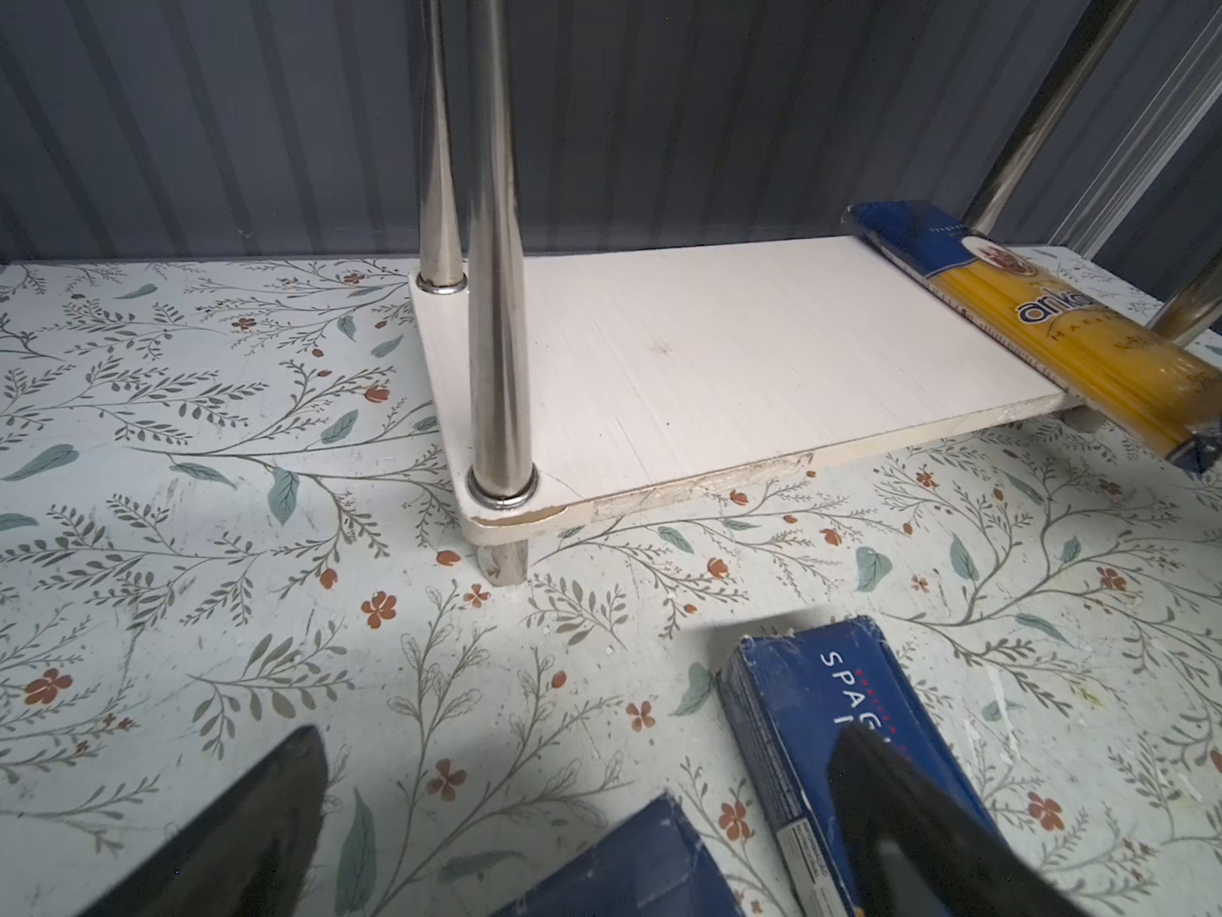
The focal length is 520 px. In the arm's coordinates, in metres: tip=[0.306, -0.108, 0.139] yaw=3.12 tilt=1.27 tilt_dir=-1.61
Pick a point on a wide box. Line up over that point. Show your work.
Wide box: pixel (637, 873)
Where the gripper would land: (545, 890)
Offset right in the image: about 0.020 m
Offset up in the image: about -0.007 m (measured in the arm's xy plane; from this camera angle, the point appears above the landing spot)
Image right, in the arm's axes = (cos(yaw), sin(yaw)) = (cos(3.12), sin(3.12)) = (-1.000, 0.022)
Image up, in the arm's axes = (-sin(yaw), cos(yaw)) = (-0.022, -1.000)
Move = offset right * image right + offset up * image up = 0.020 * (-1.000, 0.022) + (-0.007) * (-0.022, -1.000) = (-0.020, 0.007) m
New position = tip + move = (0.306, -0.108) + (-0.020, 0.007) = (0.286, -0.101) m
Length of the move = sqrt((-0.020)^2 + 0.007^2) = 0.021 m
Lined up already (within 0.02 m)? 0.021 >= 0.02, so no
